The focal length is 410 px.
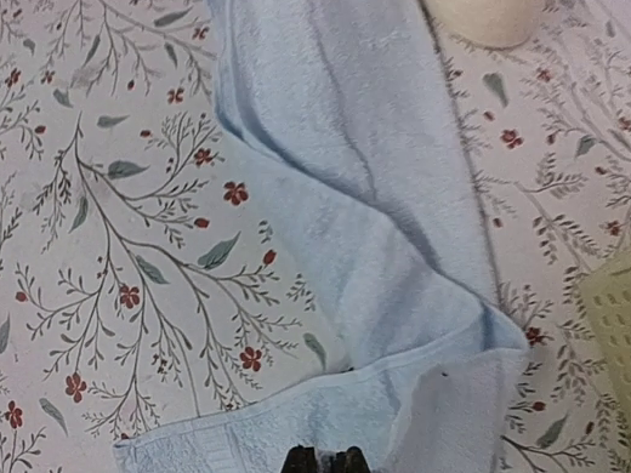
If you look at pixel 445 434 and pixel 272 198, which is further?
pixel 272 198

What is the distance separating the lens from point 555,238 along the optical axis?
25.7cm

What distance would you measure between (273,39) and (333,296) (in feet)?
0.578

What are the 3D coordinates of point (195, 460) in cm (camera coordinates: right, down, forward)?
(-7.3, 13.5, 21.9)

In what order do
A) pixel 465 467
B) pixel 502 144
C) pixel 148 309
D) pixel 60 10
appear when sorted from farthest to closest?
1. pixel 60 10
2. pixel 502 144
3. pixel 148 309
4. pixel 465 467

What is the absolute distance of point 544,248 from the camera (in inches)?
10.06

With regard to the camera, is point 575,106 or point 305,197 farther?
point 575,106

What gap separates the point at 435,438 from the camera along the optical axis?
8.15 inches

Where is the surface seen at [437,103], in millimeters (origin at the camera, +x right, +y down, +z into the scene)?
(88, -97, 281)

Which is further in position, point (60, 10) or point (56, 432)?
point (60, 10)

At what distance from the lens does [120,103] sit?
0.279 metres

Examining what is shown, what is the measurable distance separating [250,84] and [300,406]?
8.24 inches

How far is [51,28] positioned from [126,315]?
286 mm

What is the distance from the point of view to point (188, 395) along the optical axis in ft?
0.753

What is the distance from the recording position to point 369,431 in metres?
0.217

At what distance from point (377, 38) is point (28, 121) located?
28.8 cm

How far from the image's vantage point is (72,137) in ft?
0.894

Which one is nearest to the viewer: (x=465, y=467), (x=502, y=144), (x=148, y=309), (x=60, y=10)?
(x=465, y=467)

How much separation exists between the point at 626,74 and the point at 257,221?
37.0 cm

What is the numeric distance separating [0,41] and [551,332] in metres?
0.547

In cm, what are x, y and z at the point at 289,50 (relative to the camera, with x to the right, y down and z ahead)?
(-1.8, -12.6, 26.1)

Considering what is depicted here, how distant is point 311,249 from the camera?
0.250 meters

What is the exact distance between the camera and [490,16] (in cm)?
26.1
